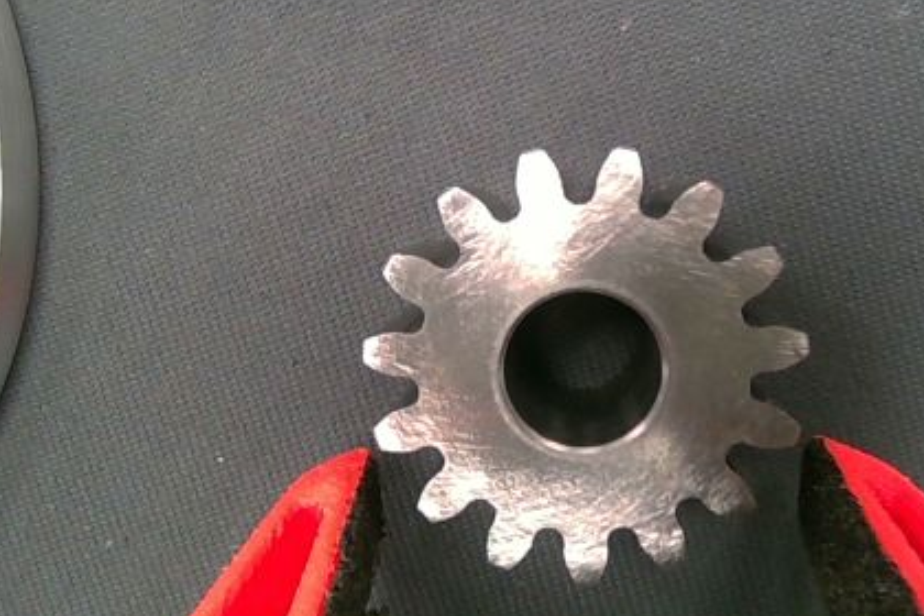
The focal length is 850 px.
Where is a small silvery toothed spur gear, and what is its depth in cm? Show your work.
Position in the image: (597, 249)
Edge pixels: (517, 168), (644, 550)
Size in the image = sqrt((644 - 517)^2 + (550 - 168)^2) = 403 px
True size: about 4.2 cm
Distance from the camera = focal length * true size / size in the image = 850 * 4.2 / 403 = 8.9 cm
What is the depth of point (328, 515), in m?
0.078
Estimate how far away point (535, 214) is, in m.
0.087
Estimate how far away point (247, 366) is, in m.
0.104
